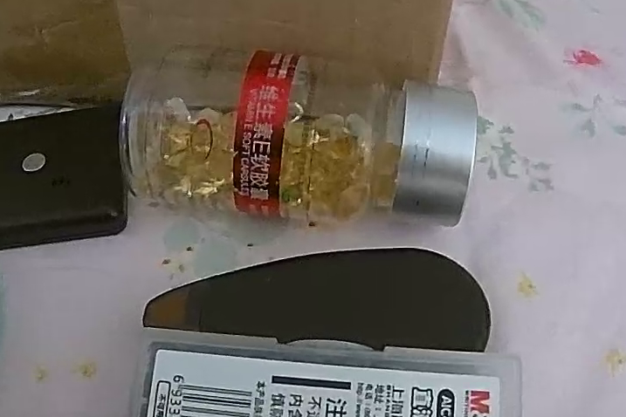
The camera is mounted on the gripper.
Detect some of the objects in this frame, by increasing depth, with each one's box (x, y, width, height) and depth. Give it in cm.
1. clear plastic jar: [120, 48, 358, 177], 15.8 cm
2. black oblong object: [143, 248, 348, 104], 16.3 cm

